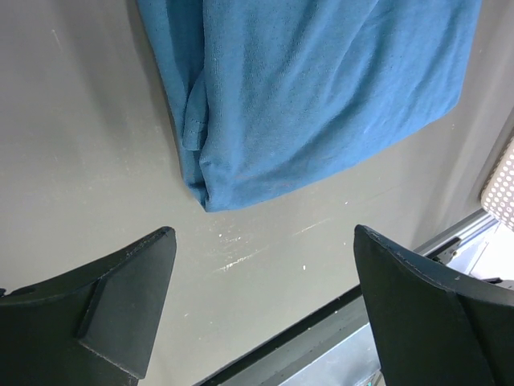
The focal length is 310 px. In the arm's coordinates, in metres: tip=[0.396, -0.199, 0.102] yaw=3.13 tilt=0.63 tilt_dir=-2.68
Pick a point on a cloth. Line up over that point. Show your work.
Cloth: pixel (287, 92)
Where the gripper would land: (212, 179)
Gap right in the picture ≈ 0.043 m
Gap up in the picture ≈ 0.049 m
Picture right, in the arm's axes = (cos(yaw), sin(yaw)) = (cos(3.13), sin(3.13)) = (-1.000, 0.012)
Picture up, in the arm's axes = (-sin(yaw), cos(yaw)) = (-0.012, -1.000)
Move = gap right × picture right + gap up × picture up = 0.043 × (-1.000, 0.012) + 0.049 × (-0.012, -1.000) = (-0.044, -0.048) m
Target = tip + move = (0.396, -0.199) + (-0.044, -0.048) = (0.352, -0.247) m
Length of the move = √((-0.044)² + (-0.048)²) = 0.065 m
Lined up before the move (within 0.02 m)? 0.065 ≥ 0.02, so no
